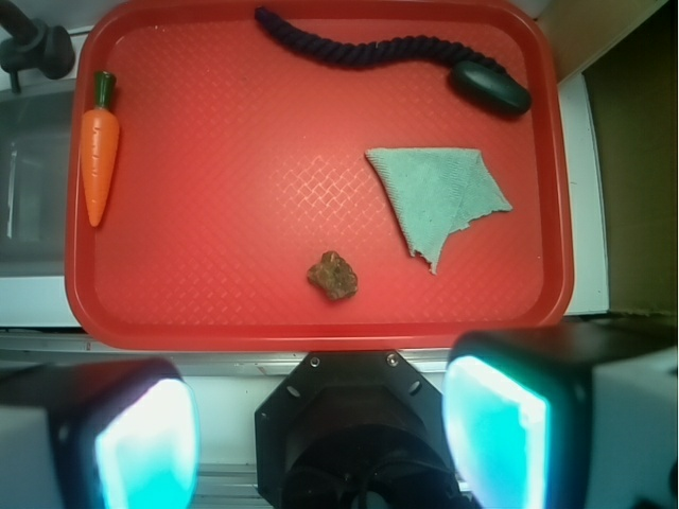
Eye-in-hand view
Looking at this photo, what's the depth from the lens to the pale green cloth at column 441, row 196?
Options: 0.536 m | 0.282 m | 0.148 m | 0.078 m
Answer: 0.282 m
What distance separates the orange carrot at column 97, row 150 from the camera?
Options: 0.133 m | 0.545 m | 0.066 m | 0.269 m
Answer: 0.269 m
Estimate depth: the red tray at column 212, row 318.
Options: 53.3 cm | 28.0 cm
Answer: 28.0 cm
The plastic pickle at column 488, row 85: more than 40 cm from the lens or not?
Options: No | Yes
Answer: No
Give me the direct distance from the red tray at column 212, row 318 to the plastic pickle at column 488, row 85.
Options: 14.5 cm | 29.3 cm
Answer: 29.3 cm
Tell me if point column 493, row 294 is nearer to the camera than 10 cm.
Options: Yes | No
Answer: No
